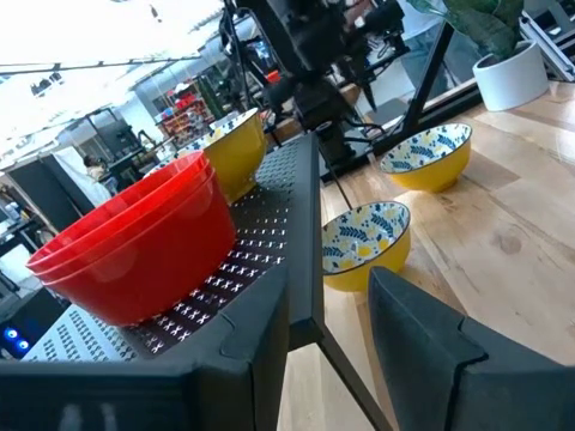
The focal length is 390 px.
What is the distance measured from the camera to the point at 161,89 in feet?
14.715

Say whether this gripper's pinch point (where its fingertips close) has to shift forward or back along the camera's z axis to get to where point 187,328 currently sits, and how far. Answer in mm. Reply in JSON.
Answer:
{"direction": "forward", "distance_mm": 54}

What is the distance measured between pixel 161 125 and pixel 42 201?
137.6cm

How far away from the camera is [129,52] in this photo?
4493 millimetres

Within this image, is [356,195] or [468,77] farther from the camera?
[468,77]

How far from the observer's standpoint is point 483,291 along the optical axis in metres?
0.297

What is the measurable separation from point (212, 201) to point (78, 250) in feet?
0.235

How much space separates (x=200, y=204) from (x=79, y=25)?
4.962 meters

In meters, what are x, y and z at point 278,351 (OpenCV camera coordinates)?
(-0.002, 0.029, 0.083)

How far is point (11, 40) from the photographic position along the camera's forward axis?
156.59 inches

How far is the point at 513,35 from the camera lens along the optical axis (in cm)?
55.4

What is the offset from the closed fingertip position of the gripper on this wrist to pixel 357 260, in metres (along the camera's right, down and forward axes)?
(0.062, 0.028, 0.307)

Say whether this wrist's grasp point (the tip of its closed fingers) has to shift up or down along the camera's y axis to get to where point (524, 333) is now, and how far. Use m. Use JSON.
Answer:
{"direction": "down", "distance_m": 0.059}

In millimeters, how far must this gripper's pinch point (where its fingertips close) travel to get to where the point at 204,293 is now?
96

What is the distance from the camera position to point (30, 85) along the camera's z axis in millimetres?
4263

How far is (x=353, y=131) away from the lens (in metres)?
0.782

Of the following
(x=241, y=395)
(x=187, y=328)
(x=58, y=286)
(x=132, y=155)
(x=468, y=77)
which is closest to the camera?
(x=241, y=395)

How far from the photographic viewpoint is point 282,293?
0.086 meters

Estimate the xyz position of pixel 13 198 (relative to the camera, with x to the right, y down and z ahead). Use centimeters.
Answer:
(-260.2, -16.4, 374.4)

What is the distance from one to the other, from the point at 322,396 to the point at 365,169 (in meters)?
0.441

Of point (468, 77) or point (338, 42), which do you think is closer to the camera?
point (338, 42)

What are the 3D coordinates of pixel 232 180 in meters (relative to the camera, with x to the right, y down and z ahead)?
(-0.047, -0.031, 0.340)

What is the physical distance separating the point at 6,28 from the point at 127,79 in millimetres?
1171

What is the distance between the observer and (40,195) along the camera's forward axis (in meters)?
3.684

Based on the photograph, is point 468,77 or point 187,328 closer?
point 187,328

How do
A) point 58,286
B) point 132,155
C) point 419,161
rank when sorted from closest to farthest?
point 58,286
point 419,161
point 132,155

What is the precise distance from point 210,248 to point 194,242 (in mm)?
10
